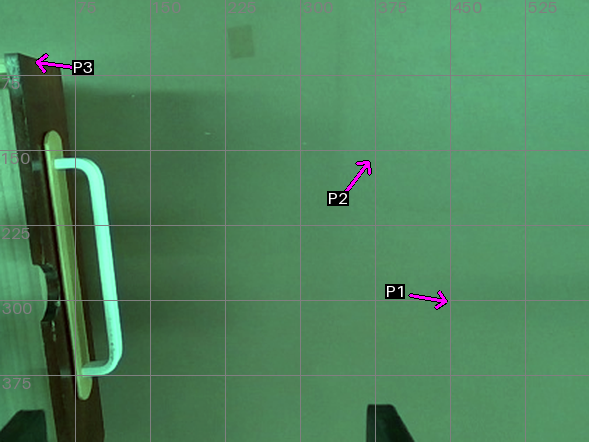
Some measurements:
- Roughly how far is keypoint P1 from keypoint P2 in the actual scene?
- 16.5 cm
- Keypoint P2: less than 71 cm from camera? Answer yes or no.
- Yes
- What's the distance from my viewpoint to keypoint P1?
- 57.5 cm
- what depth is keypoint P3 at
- 37.0 cm
